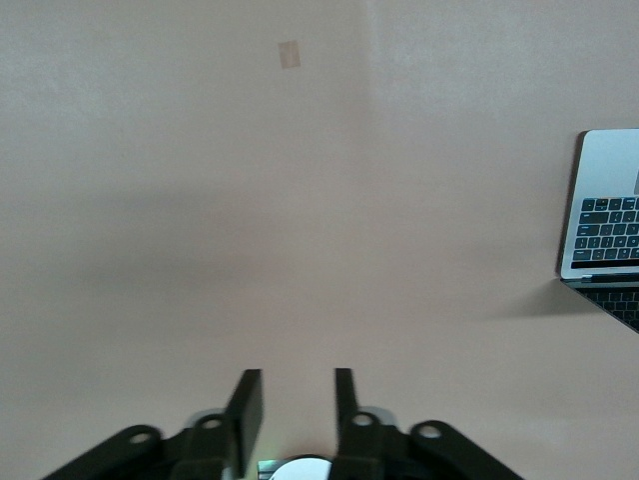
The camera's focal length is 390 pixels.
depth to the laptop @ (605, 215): 0.538 meters
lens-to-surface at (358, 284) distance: 0.568 meters
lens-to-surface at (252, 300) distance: 0.573 meters
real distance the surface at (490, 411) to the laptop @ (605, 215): 0.356 meters
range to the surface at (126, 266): 0.554 meters
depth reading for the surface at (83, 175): 0.513 meters
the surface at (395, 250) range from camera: 0.553 meters
